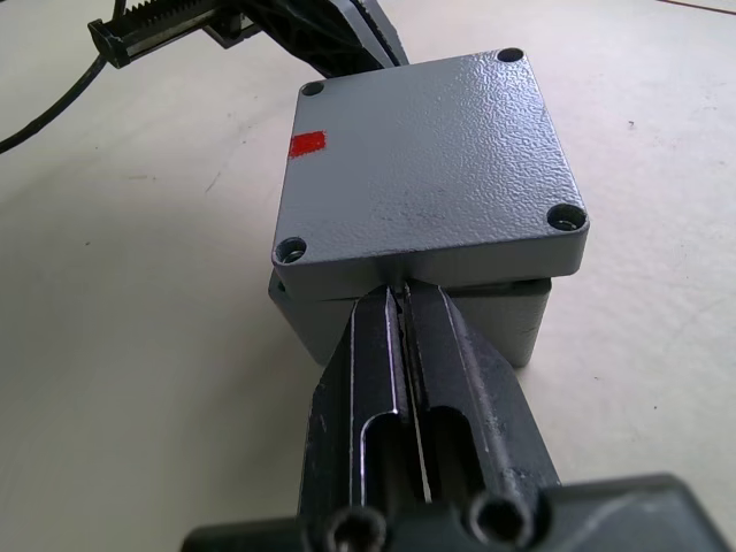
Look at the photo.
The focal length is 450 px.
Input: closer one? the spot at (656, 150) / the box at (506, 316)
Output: Measured from the camera, the closer of the spot at (656, 150) and the box at (506, 316) is the box at (506, 316).
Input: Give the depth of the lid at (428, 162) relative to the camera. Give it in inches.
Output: In camera coordinates, the lid at (428, 162) has a depth of 4.2 in.
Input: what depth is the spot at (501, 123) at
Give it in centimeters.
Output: In camera coordinates, the spot at (501, 123) has a depth of 11.1 cm.
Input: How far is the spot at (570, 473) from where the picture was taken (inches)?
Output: Seen from the camera, the spot at (570, 473) lies at a depth of 5.0 in.
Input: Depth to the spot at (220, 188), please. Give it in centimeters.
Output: The spot at (220, 188) appears at a camera distance of 23.2 cm.
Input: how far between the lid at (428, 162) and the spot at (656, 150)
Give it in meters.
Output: A string stretched from the lid at (428, 162) to the spot at (656, 150) would measure 0.144 m.
